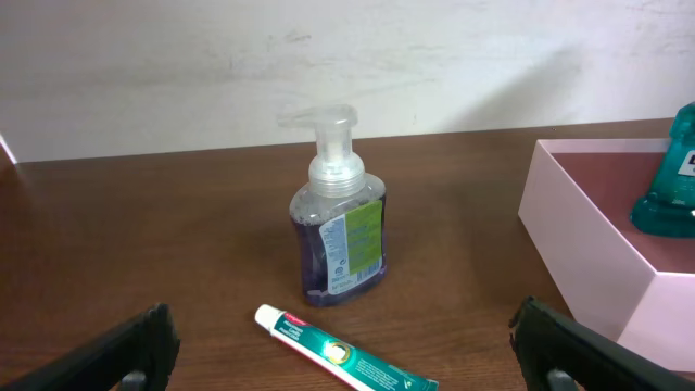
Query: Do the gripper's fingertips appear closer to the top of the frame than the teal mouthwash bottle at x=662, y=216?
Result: No
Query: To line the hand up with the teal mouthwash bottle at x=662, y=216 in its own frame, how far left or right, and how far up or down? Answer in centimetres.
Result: Right 29.3 cm, then down 8.8 cm
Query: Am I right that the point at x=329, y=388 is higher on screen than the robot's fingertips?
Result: No
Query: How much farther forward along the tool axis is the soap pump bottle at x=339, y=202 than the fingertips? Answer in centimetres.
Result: 15.7 cm
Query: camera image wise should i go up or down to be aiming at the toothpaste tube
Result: Down
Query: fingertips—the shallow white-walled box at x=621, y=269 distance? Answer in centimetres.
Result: 21.1 cm
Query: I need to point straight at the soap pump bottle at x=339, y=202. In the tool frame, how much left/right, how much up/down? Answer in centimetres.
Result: Left 0.6 cm, then down 4.5 cm
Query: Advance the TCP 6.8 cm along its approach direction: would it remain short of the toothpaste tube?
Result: Yes
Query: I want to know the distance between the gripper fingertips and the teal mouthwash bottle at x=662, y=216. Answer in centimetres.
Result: 37.3 cm
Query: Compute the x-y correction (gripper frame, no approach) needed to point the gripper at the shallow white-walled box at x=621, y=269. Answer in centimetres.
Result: Right 17.1 cm, then down 6.5 cm
